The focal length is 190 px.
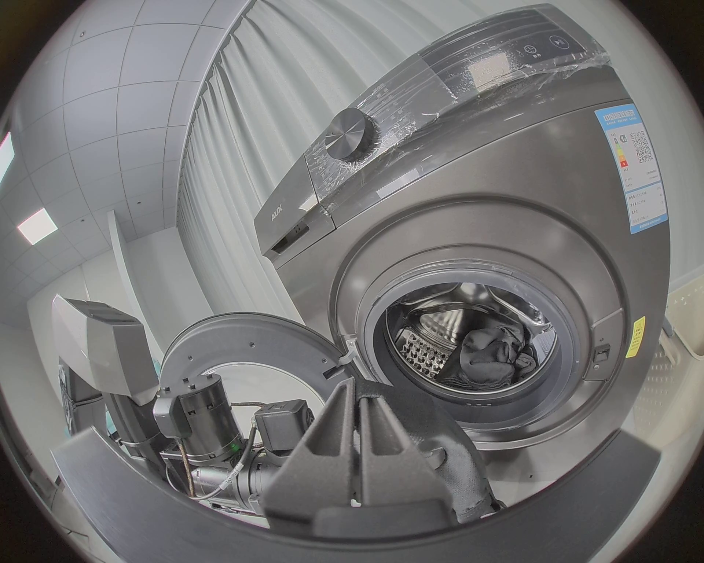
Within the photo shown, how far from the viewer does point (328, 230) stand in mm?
258

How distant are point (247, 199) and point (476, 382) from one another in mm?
1562

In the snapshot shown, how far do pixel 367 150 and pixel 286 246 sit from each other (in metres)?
0.22

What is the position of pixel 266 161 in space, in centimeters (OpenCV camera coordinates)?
(-50.8, -71.0, 96.2)

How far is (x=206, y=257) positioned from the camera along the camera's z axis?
2328 mm

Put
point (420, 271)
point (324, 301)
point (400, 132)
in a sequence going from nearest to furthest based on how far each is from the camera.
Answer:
point (400, 132)
point (420, 271)
point (324, 301)

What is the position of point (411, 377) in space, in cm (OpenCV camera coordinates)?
(12.8, 20.9, 37.6)

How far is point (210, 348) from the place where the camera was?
0.911 ft

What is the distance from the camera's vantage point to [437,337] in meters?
0.58

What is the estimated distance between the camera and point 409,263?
0.23 meters

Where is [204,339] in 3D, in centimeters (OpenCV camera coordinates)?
(-25.8, 10.1, 27.4)

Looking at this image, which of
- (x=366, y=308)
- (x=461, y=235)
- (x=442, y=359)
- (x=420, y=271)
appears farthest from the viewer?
(x=442, y=359)

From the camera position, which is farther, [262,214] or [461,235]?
[262,214]

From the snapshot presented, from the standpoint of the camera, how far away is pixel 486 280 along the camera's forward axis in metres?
0.17

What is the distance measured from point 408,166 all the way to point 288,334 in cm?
30.0

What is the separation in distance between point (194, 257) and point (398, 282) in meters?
4.03

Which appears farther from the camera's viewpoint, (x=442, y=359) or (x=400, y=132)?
(x=442, y=359)

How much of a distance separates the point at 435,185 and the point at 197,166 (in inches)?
106.38

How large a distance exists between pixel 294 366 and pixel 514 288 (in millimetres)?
340

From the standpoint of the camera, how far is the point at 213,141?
4.082 feet

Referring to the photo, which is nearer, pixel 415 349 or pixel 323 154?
pixel 323 154

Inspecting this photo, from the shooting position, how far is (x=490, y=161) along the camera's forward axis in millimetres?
124

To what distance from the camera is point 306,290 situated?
0.36 meters
